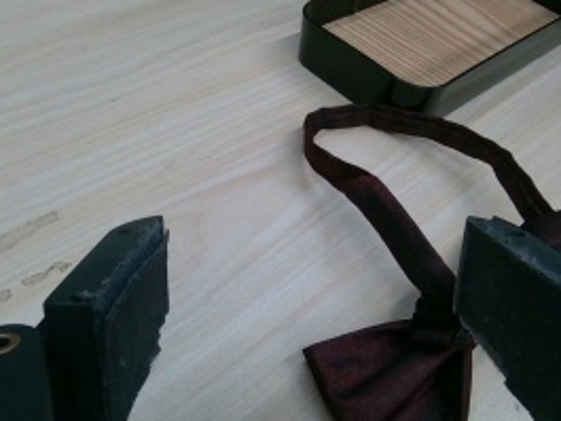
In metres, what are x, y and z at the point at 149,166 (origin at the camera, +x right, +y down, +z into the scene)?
(-0.063, -0.021, 0.219)

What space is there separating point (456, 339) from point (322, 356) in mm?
45

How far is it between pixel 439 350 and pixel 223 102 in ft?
0.551

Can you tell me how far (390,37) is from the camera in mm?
296

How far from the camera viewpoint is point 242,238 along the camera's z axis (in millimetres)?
198

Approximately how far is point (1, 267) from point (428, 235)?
0.593 feet

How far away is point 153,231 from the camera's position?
0.302 ft

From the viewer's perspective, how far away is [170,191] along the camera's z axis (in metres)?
0.211

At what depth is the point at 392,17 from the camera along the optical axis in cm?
31.0

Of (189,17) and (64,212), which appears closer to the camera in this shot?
(64,212)

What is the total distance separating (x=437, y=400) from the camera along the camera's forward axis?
15.6cm

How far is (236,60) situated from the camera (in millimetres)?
279

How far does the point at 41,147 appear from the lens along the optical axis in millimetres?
220

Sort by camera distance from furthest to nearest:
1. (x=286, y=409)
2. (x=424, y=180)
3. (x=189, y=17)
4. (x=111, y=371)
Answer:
(x=189, y=17) > (x=424, y=180) > (x=286, y=409) > (x=111, y=371)

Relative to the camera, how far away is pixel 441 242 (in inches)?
8.22

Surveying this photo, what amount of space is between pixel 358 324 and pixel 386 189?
5.4cm

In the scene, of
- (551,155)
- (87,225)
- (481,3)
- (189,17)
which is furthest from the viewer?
(481,3)

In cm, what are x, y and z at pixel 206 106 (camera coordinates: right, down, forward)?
(-4.0, -5.6, 25.0)

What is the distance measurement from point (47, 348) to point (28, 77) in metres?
0.230

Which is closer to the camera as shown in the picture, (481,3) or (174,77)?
(174,77)

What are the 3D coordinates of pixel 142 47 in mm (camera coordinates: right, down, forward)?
(-84, -99, 278)

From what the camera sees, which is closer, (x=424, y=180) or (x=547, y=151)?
(x=424, y=180)
